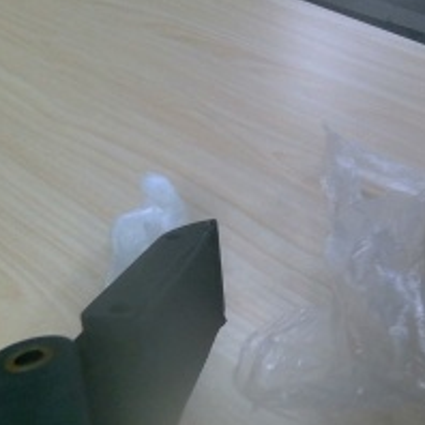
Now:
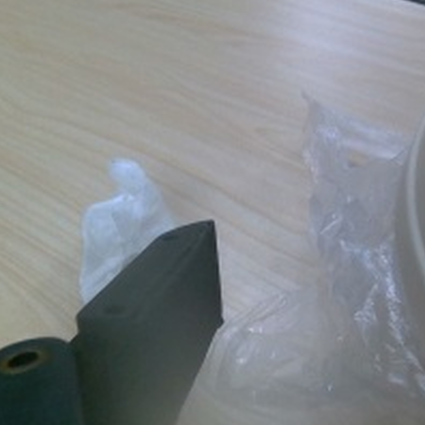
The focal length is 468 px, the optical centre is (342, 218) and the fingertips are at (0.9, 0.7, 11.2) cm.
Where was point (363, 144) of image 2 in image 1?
[375, 175]
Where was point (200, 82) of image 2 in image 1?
[221, 104]
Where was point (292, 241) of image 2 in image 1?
[305, 260]
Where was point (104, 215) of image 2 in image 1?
[133, 225]
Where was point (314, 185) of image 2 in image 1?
[330, 210]
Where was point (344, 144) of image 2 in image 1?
[358, 174]
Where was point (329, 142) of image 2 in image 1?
[344, 171]
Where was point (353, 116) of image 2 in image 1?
[367, 148]
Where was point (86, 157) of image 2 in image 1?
[112, 168]
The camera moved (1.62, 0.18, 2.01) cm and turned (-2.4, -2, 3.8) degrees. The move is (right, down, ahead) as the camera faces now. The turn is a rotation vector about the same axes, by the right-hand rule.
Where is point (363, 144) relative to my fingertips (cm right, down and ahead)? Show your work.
Same point in image 1: (375, 175)
Lens distortion: small
Without the rotation = (375, 175) rotated by (2.4, 2, -3.8) degrees = (388, 152)
Shift in x = 388 - 363 = 25 px
Pixels from centre = 388 - 342 = 46 px
Depth = (focal length × move right - pixels from centre × move ahead) / shift = (468 × 1.62 - 46 × 2.01) / 25 = (758.16 - 92.46) / 25 = 665.7 / 25 = 26.6 cm
Right of the camera = (x - centre x) × depth / focal length = (363 - 342) × 26.6 / 468 = 1.2 cm
Down from the camera = (y - centre y) × depth / focal length = (144 - 218) × 26.6 / 468 = -4.2 cm
From the fingertips = (right, down, depth) - fingertips = (1.2, -4.2, 26.6) - (0.9, 0.7, 11.2) = (0.3, -4.9, 15.4) cm
Would the fingertips close on that exact spot? no
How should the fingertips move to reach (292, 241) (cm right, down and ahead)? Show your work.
Same point in image 1: (305, 260)
Lens distortion: small
Without the rotation = (305, 260) rotated by (2.4, 2, -3.8) degrees = (324, 242)
Shift in x = 324 - 292 = 32 px
Pixels from centre = 324 - 342 = -18 px
Depth = (focal length × move right - pixels from centre × move ahead) / shift = (468 × 1.62 - (-18) × 2.01) / 32 = (758.16 - (-36.18)) / 32 = 794.34 / 32 = 24.8 cm
Right of the camera = (x - centre x) × depth / focal length = (292 - 342) × 24.8 / 468 = -2.6 cm
Down from the camera = (y - centre y) × depth / focal length = (241 - 218) × 24.8 / 468 = 1.2 cm
From the fingertips = (right, down, depth) - fingertips = (-2.6, 1.2, 24.8) - (0.9, 0.7, 11.2) = (-3.5, 0.5, 13.6) cm
Would the fingertips close on that exact spot? no
